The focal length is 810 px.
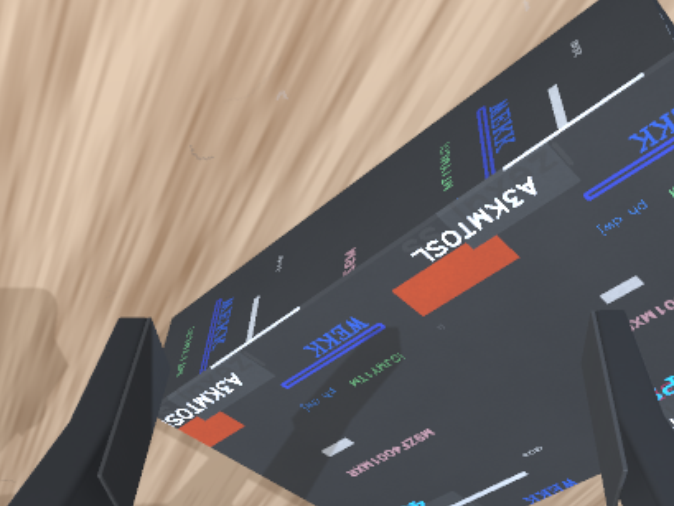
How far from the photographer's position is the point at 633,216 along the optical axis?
17.3cm

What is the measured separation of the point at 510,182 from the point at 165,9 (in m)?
0.087

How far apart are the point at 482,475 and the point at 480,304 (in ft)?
0.240

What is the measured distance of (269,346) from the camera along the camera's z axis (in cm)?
20.7

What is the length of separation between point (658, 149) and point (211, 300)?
0.437 ft

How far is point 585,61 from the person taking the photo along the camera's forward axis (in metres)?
0.168

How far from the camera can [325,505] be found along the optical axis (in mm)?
255

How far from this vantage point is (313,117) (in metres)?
0.205

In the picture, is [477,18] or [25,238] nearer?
[477,18]

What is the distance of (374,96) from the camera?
200 mm

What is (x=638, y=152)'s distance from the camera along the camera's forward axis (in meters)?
0.162

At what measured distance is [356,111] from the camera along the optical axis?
203 mm

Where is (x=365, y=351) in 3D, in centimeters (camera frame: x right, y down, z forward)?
(0.7, 2.5, 20.7)

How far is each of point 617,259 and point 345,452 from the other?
0.328ft

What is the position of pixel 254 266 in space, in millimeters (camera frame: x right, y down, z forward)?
(-23, 4, 232)

